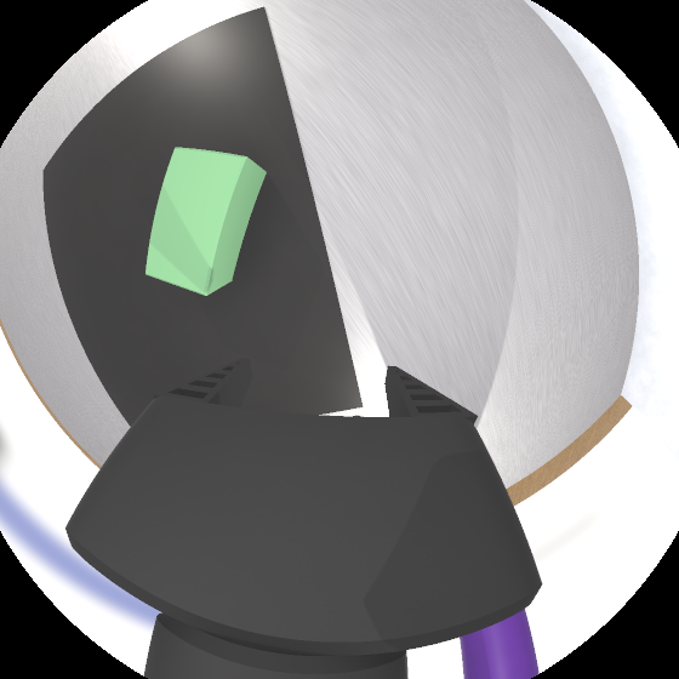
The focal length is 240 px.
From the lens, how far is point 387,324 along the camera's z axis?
0.195 meters

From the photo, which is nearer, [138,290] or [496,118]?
[496,118]

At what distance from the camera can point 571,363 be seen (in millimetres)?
224

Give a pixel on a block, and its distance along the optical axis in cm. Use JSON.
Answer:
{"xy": [201, 218], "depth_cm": 11.2}

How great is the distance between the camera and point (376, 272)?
17.7cm

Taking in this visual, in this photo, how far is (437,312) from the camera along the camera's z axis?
0.191m

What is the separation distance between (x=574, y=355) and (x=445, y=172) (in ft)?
0.953

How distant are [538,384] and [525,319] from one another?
0.365 feet

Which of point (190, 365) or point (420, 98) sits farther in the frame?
point (190, 365)

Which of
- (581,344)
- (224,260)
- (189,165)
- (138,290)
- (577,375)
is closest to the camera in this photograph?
(189,165)

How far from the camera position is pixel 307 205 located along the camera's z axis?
0.152 metres

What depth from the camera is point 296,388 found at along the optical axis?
219 mm

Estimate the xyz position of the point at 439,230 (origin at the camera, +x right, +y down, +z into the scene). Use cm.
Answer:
(7.7, -8.3, 16.2)

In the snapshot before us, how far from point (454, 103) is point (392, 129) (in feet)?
0.215

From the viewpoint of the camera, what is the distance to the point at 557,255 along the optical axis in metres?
0.165

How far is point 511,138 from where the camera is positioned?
0.120 m

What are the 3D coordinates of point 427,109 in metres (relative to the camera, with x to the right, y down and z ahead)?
(0.067, -0.176, 0.117)

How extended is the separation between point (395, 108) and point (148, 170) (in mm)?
207
